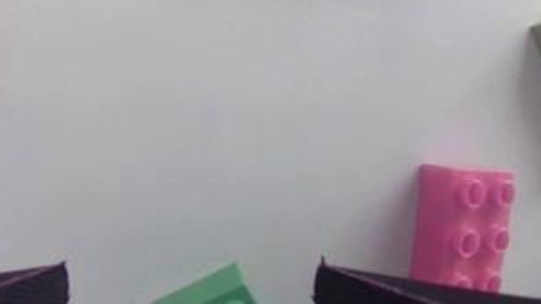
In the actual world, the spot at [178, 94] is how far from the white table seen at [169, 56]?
1.2 cm
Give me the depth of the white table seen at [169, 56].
12.1 cm
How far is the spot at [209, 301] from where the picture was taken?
10.7 cm
